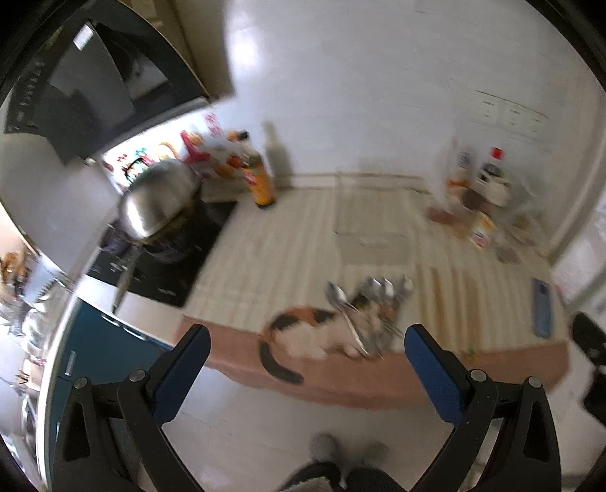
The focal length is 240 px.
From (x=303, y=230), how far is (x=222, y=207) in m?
0.311

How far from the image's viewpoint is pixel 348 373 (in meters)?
0.363

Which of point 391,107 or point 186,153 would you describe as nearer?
point 391,107

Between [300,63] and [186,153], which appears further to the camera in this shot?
[186,153]

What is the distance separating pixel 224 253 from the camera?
597 millimetres

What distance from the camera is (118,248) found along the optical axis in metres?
0.691

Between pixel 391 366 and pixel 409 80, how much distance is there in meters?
0.597

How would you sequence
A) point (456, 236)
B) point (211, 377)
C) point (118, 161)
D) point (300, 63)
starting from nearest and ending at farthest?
1. point (300, 63)
2. point (456, 236)
3. point (118, 161)
4. point (211, 377)

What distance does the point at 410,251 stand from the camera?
19.62 inches

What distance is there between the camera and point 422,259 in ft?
1.563

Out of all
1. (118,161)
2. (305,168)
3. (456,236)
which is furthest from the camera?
(118,161)

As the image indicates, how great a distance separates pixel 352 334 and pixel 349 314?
42 millimetres

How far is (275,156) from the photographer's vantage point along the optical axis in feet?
2.180

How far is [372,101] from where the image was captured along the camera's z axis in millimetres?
467

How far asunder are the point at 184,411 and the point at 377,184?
1474mm

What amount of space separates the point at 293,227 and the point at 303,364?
1.137 feet

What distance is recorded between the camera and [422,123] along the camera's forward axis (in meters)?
0.472

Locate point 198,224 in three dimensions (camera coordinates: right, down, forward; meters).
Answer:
(-0.301, -0.064, 0.625)

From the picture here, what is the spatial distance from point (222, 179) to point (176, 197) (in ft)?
0.898

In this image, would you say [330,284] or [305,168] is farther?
[305,168]

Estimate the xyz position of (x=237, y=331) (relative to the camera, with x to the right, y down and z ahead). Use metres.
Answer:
(-0.138, 0.176, 0.452)

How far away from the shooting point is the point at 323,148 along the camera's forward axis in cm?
61.1

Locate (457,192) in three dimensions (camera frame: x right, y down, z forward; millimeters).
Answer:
(369, -132, 464)
